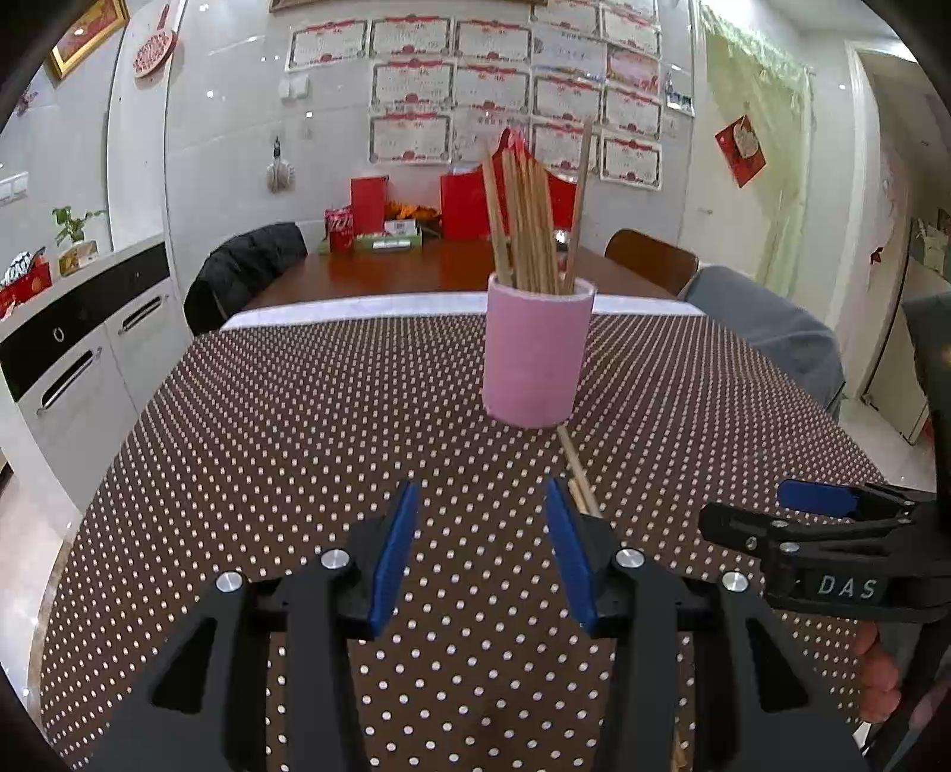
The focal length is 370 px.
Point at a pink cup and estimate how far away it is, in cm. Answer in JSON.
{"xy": [536, 336], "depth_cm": 25.0}
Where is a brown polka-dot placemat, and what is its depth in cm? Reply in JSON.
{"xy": [275, 438], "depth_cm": 25.9}
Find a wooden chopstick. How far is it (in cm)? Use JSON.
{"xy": [576, 465], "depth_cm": 24.9}
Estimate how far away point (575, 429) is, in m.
0.291
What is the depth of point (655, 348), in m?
0.431
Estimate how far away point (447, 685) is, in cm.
12.9
